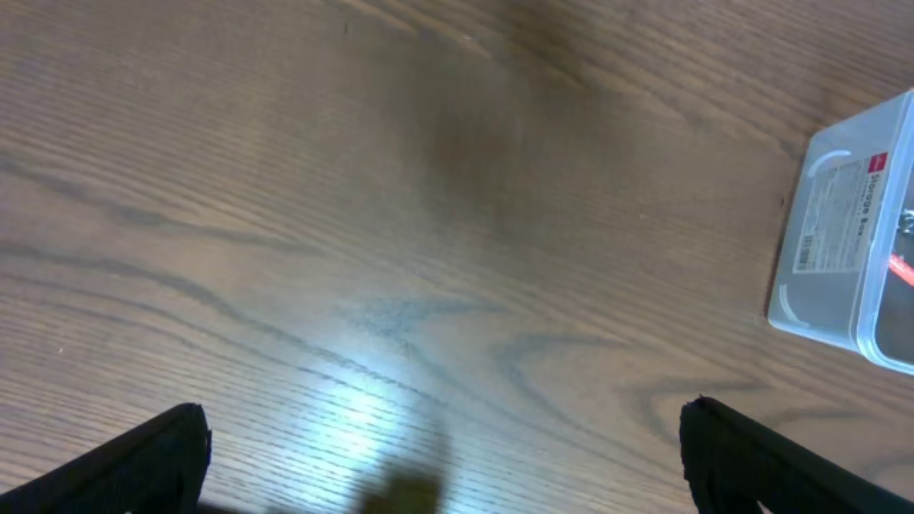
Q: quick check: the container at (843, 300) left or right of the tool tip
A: right
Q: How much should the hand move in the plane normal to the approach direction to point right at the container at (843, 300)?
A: 0.238 m right / 0.077 m down
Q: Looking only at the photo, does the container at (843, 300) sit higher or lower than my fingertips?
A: higher
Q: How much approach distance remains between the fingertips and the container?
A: ~0.173 m
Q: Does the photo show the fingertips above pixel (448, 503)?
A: yes
